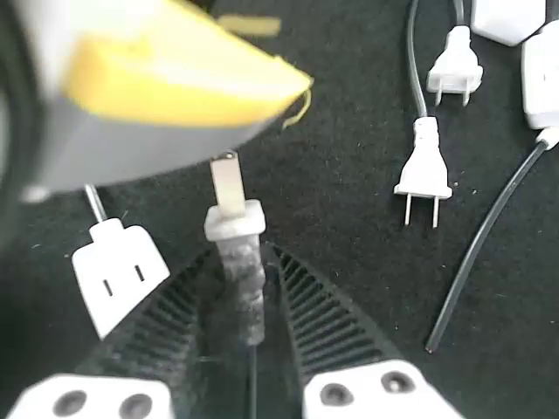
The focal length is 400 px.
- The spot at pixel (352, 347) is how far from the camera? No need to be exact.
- 0.09 m
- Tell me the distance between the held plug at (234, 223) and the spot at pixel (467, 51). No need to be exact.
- 0.16 m
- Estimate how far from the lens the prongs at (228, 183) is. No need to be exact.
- 0.11 m
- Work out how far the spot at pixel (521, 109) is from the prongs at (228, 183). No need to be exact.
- 0.19 m
